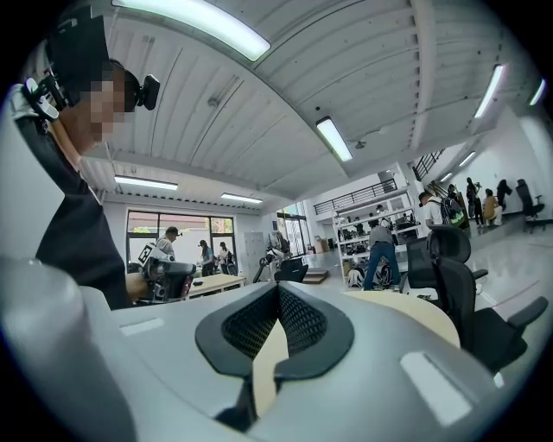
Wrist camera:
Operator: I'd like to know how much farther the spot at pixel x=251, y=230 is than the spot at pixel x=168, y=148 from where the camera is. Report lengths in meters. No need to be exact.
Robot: 3.6
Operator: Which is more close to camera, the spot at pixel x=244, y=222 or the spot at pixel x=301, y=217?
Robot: spot at pixel x=244, y=222
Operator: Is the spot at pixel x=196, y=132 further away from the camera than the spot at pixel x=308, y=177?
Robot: no
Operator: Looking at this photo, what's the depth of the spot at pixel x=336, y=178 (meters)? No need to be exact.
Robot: 3.6
